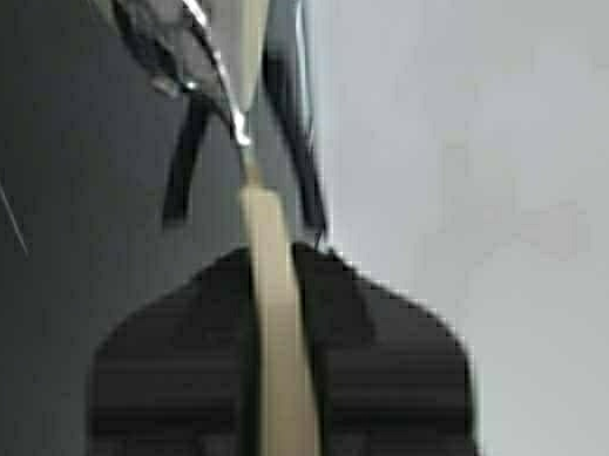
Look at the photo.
<question>Determine whether the point at (93, 155) is located at a distance greater than 10in from the camera. Return JSON.</question>
<answer>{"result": true}</answer>
<question>Estimate the distance from the camera to the point at (36, 196). Give it in inches. Return JSON.</question>
<answer>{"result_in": 13.3}</answer>
<question>Estimate the distance that separates the point at (1, 67) and the point at (13, 52). Give it in inches. Return JSON.</question>
<answer>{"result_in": 0.4}</answer>
<question>Could you estimate how far the point at (22, 224) is from the camera, in inches? Return JSON.</question>
<answer>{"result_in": 13.0}</answer>
<question>Distance of the point at (29, 203) from the lens, in inches? Return JSON.</question>
<answer>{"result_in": 13.1}</answer>
<question>how far away is the point at (1, 67) from the camera in this shot
Give it in inches. Return JSON.</question>
<answer>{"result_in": 11.9}</answer>
